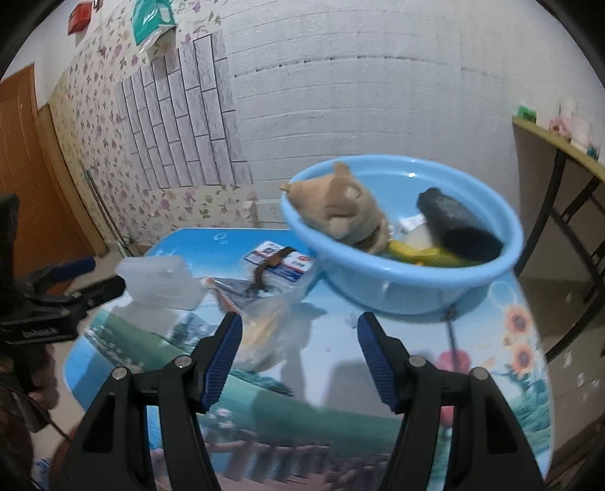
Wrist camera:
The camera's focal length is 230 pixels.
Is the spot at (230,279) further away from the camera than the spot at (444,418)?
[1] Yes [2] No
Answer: [1] Yes
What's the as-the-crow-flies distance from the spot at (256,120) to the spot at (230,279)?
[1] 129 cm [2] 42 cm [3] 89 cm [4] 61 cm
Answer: [4] 61 cm
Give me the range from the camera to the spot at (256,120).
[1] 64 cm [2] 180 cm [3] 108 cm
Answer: [1] 64 cm
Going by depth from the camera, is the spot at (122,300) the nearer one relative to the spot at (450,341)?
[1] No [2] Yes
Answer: [1] No
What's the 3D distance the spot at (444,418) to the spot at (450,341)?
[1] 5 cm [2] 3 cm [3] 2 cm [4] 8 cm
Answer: [4] 8 cm
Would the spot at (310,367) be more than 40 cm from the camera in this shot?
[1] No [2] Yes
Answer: [1] No
